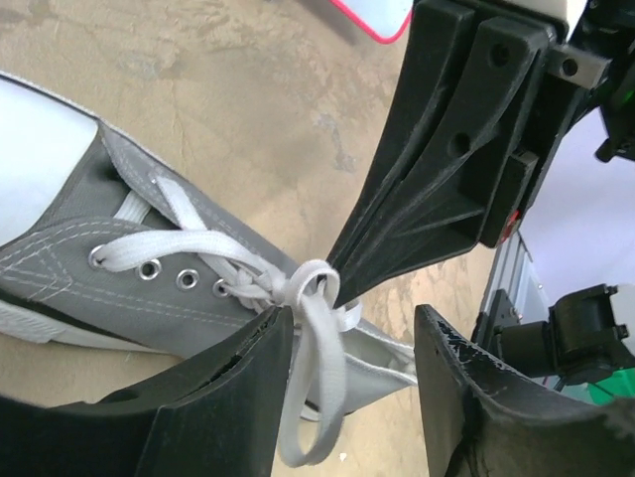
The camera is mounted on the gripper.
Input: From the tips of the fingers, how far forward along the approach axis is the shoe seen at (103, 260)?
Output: 1.1 centimetres.
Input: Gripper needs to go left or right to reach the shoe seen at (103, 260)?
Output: Left.
